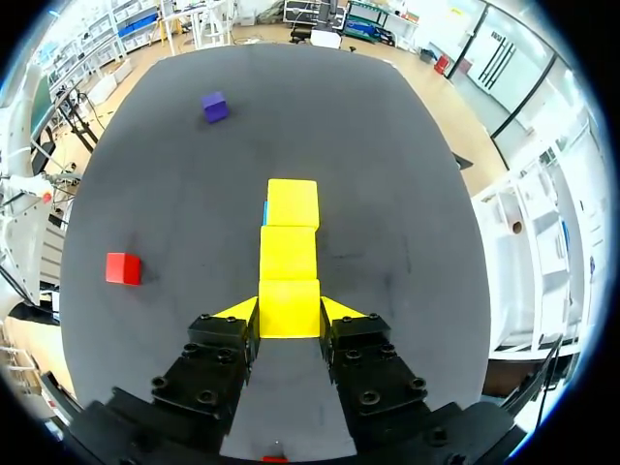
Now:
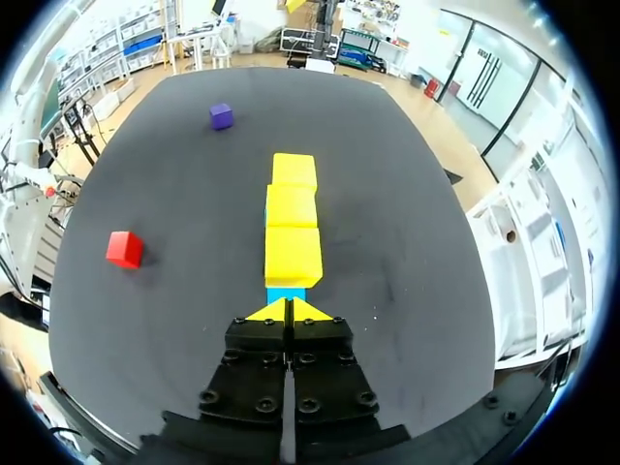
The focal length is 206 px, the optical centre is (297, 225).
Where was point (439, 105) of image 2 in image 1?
[449, 81]
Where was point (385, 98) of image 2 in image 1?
[395, 78]
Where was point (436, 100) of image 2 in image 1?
[446, 76]
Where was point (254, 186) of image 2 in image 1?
[251, 189]
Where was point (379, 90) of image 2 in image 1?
[389, 69]
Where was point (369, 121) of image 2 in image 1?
[379, 107]
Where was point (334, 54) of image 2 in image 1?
[340, 26]
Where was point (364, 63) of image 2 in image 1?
[372, 35]
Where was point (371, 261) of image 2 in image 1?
[373, 272]
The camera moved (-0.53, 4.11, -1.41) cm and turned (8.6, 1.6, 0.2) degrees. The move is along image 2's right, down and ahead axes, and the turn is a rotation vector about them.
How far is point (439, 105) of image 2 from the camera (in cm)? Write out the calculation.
Match in image 1: (449, 81)
Lens distortion: too large to triangulate
Depth ≈ 281.0 cm
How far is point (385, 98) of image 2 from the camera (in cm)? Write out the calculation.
Match in image 1: (395, 78)
Lens distortion: too large to triangulate
Depth ≈ 45.0 cm
